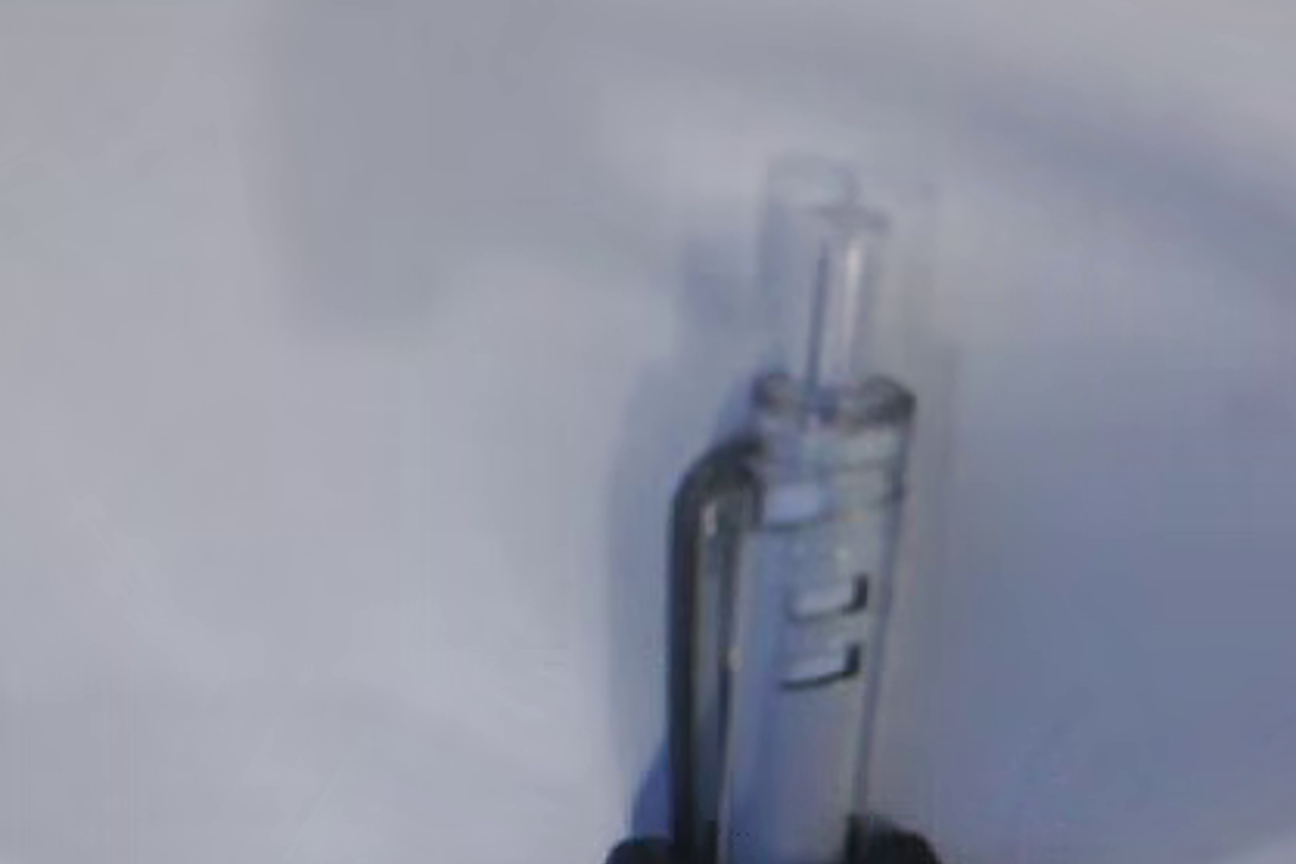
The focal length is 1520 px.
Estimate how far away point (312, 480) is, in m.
0.112
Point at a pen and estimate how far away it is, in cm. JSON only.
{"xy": [784, 514], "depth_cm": 9.8}
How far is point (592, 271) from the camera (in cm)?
10.4
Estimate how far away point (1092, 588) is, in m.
0.110
